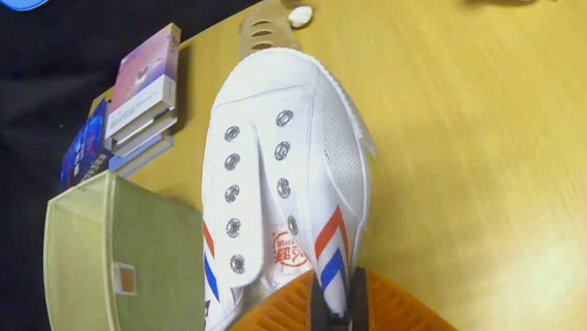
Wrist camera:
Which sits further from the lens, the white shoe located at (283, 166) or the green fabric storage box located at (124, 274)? The green fabric storage box.
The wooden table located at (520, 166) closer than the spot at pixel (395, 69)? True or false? True.
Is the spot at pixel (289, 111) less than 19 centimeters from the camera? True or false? True.
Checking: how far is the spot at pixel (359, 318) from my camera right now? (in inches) 4.0 inches.
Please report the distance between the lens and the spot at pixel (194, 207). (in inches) 19.5 inches.
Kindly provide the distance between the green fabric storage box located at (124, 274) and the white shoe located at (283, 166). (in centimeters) 27.3 centimeters.
